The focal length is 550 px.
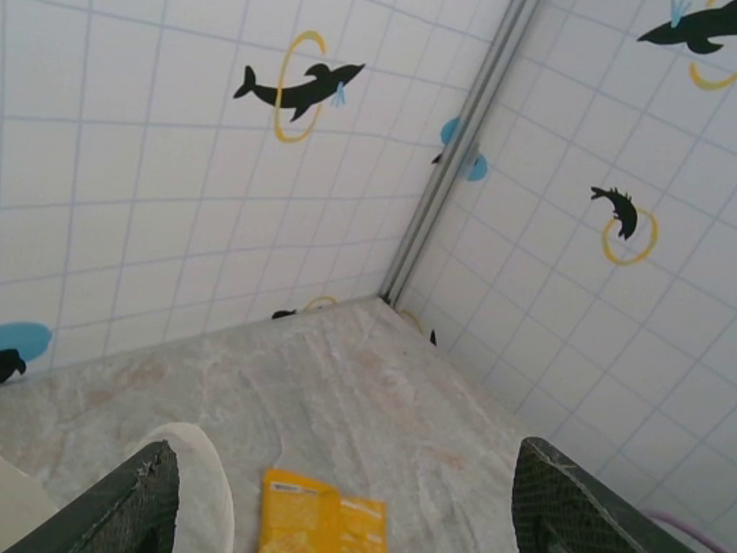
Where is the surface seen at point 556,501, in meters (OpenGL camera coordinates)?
(0.026, -0.031, -0.077)

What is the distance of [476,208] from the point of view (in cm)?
90.4

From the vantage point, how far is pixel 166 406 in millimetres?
594

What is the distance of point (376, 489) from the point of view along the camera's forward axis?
61.0 centimetres

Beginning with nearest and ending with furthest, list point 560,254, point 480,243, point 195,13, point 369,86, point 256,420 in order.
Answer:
point 195,13 < point 256,420 < point 369,86 < point 560,254 < point 480,243

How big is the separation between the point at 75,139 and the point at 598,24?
67.0 cm

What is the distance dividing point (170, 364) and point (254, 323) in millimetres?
163

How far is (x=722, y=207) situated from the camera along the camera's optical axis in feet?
2.264

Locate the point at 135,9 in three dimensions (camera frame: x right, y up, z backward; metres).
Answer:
(-0.196, 0.224, -0.449)

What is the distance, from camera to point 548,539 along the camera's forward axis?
3.21 inches

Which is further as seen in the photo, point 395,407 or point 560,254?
point 560,254

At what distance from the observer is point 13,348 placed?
1.805 feet

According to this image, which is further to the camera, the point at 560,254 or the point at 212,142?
the point at 560,254

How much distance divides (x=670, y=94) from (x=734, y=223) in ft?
0.585

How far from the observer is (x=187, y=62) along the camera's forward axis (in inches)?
20.02

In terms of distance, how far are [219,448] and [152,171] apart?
0.973 ft

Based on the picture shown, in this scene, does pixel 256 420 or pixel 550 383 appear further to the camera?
pixel 550 383

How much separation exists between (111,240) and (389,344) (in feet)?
1.469

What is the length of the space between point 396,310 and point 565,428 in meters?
0.347

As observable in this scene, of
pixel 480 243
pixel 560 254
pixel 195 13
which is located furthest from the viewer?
pixel 480 243

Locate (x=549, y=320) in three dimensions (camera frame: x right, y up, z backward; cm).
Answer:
(27.4, -6.7, -85.0)

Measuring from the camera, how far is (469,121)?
866 millimetres

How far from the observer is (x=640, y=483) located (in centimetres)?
79.3
